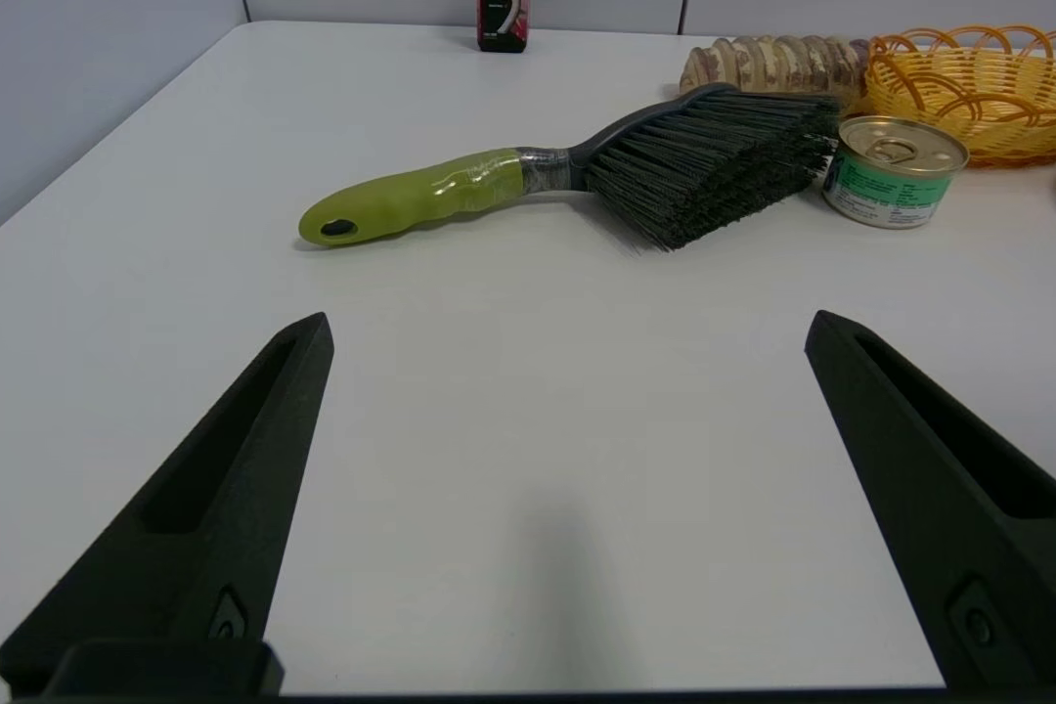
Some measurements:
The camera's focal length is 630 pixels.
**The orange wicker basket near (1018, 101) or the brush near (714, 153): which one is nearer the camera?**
The brush

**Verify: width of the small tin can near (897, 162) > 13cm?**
No

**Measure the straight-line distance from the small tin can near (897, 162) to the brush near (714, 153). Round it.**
About 11cm

